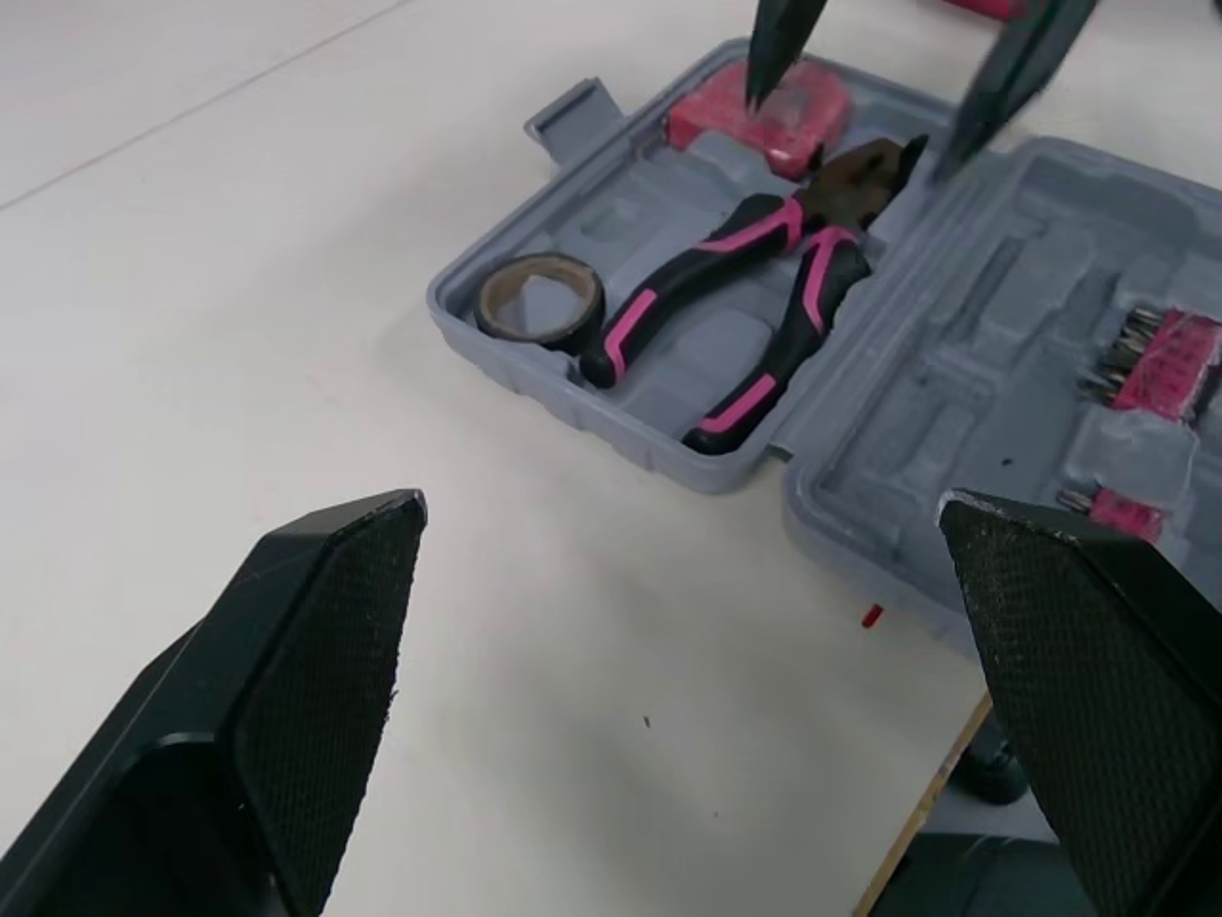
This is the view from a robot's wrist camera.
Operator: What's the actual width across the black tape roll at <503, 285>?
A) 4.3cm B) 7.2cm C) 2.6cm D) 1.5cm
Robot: A) 4.3cm
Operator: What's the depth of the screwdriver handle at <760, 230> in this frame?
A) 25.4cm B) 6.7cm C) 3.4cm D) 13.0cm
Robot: A) 25.4cm
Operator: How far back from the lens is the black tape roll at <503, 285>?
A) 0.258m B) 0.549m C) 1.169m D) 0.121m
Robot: A) 0.258m
